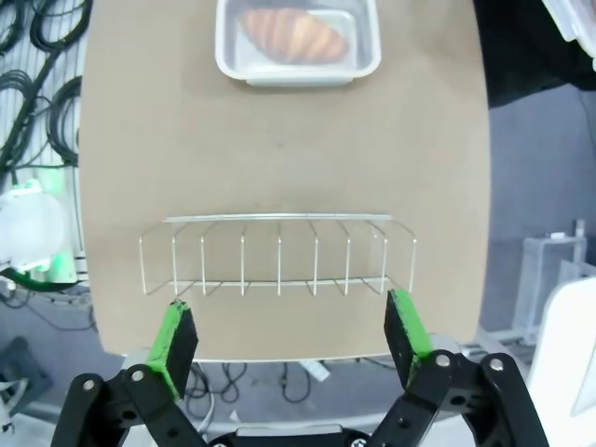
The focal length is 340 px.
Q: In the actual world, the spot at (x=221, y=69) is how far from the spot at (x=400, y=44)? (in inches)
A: Looks like 10 in.
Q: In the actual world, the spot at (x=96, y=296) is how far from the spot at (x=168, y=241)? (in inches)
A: Looks like 6 in.
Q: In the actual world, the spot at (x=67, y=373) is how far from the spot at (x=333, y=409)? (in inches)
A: Looks like 60 in.
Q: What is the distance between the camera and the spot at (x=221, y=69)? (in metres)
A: That's 0.39 m.
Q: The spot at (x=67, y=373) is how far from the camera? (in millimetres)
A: Somewhere near 1497 mm.
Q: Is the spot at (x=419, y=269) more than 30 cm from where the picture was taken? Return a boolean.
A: True
